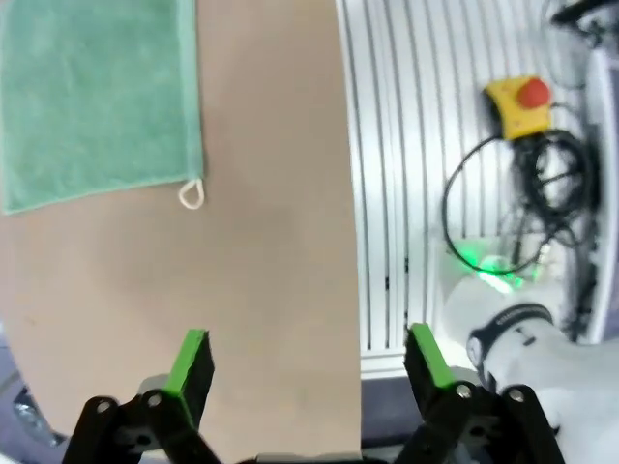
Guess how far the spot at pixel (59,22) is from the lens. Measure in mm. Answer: 303mm.
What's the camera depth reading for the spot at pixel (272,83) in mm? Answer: 323mm.
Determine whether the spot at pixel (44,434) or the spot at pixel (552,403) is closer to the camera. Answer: The spot at pixel (552,403).
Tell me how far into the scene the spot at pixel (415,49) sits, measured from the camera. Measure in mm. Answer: 429mm.
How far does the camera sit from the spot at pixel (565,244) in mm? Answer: 457mm.
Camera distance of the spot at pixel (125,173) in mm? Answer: 351mm.
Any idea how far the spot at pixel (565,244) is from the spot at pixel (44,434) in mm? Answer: 2017mm.
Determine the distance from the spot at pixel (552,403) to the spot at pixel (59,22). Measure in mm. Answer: 680mm.
